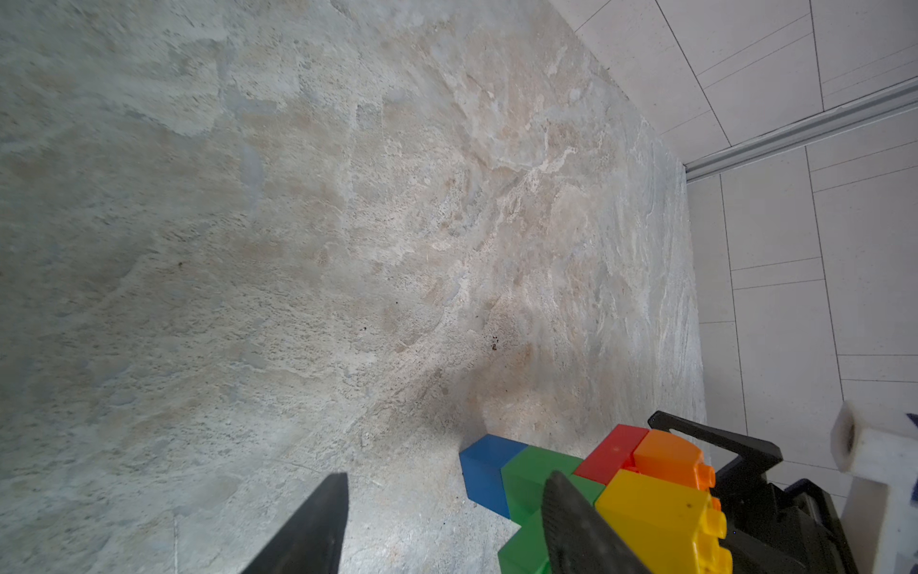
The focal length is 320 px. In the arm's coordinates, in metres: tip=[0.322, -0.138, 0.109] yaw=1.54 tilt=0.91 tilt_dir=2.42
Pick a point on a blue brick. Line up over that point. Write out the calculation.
Blue brick: pixel (482, 459)
Going straight down, the gripper lands at: (328, 433)
Error right in the image ≈ 0.094 m
Error up in the image ≈ -0.023 m
Image right, in the arm's axes = (cos(yaw), sin(yaw)) = (cos(1.54), sin(1.54)) = (0.031, 1.000)
Image up, in the arm's axes = (-sin(yaw), cos(yaw)) = (-1.000, 0.031)
Move = error right * image right + error up * image up = 0.094 * (0.031, 1.000) + (-0.023) * (-1.000, 0.031) = (0.026, 0.093) m
Target = tip + move = (0.322, -0.138) + (0.026, 0.093) = (0.348, -0.045) m
Distance to move = sqrt(0.026^2 + 0.093^2) = 0.097 m
Already lined up (within 0.02 m)? 0.097 >= 0.02, so no
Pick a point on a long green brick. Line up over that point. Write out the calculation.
Long green brick: pixel (524, 473)
Going straight down, the gripper lands at: (328, 433)
Error right in the image ≈ 0.093 m
Error up in the image ≈ -0.024 m
Image right, in the arm's axes = (cos(yaw), sin(yaw)) = (cos(1.54), sin(1.54)) = (0.031, 1.000)
Image up, in the arm's axes = (-sin(yaw), cos(yaw)) = (-1.000, 0.031)
Move = error right * image right + error up * image up = 0.093 * (0.031, 1.000) + (-0.024) * (-1.000, 0.031) = (0.027, 0.092) m
Target = tip + move = (0.322, -0.138) + (0.027, 0.092) = (0.349, -0.046) m
Distance to move = sqrt(0.027^2 + 0.092^2) = 0.096 m
Already lined up (within 0.02 m)? 0.096 >= 0.02, so no
